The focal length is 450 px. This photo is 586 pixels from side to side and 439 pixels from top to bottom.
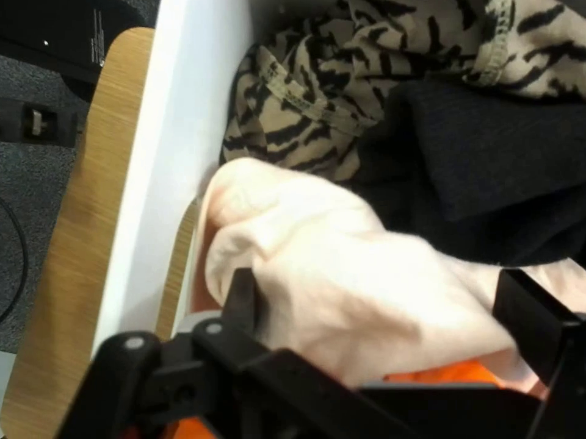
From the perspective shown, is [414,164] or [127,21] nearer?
[414,164]

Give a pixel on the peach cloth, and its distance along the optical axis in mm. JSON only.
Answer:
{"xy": [340, 243], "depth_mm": 146}

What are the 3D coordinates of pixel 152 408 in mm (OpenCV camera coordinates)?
(-34, 46, 109)

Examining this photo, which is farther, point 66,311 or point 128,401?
point 66,311

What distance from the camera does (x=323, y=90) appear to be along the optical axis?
16.5 centimetres

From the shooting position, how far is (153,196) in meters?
0.12

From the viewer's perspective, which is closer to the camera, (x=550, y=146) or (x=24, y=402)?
(x=550, y=146)

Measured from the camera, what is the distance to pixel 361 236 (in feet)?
0.49

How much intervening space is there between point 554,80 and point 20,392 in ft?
1.19

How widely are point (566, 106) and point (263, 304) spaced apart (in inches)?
4.52

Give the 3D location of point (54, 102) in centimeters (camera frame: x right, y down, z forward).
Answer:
(-55.0, -27.0, 103.7)

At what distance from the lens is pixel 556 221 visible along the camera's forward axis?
0.17m

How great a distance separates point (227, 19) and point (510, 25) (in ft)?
0.28

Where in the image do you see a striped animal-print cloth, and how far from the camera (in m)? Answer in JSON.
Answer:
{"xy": [315, 97], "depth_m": 0.160}

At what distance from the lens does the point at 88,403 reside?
3.47 inches

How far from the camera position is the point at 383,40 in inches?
5.82

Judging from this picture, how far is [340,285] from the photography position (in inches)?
5.43

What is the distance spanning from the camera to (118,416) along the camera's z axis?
84 mm

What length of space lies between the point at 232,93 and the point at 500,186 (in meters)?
0.10
